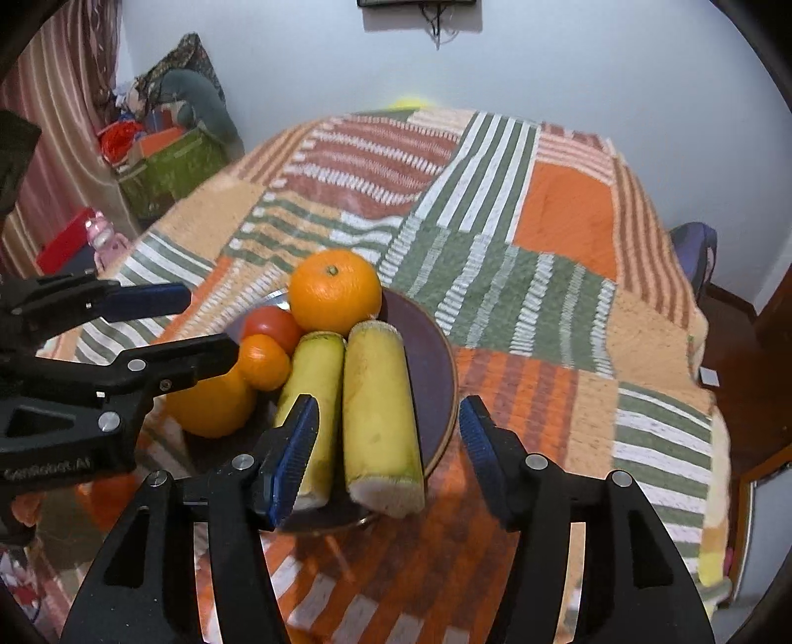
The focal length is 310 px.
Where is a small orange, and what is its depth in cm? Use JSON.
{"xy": [334, 289], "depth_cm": 19.0}
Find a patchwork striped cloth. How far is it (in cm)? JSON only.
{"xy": [520, 231], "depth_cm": 26.7}
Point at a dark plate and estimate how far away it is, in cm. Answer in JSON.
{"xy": [430, 360], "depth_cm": 19.1}
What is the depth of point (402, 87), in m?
0.859
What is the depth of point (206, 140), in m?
1.071
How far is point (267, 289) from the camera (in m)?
0.262
